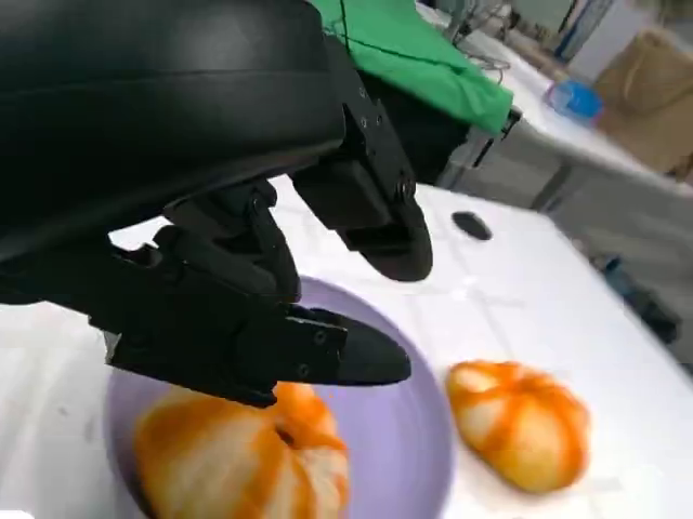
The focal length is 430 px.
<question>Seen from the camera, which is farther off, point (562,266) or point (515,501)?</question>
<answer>point (562,266)</answer>
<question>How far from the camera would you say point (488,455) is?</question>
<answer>0.273 m</answer>
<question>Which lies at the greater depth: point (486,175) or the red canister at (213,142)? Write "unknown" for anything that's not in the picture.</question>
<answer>unknown</answer>
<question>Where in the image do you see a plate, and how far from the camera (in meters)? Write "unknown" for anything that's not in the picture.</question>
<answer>(395,433), 0.276 m</answer>
